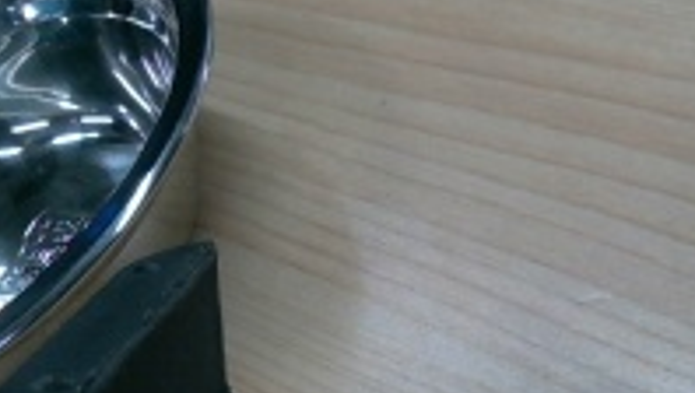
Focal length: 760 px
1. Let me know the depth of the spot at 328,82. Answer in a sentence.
I'd say 20.7 cm.
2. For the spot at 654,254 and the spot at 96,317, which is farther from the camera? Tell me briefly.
The spot at 654,254.
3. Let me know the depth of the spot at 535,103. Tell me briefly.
17.6 cm from the camera.
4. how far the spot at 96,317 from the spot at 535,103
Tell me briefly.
Close to 12.4 cm.
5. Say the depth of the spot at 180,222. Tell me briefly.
Depth: 16.9 cm.
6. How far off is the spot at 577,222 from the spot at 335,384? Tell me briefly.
Somewhere around 5.9 cm.
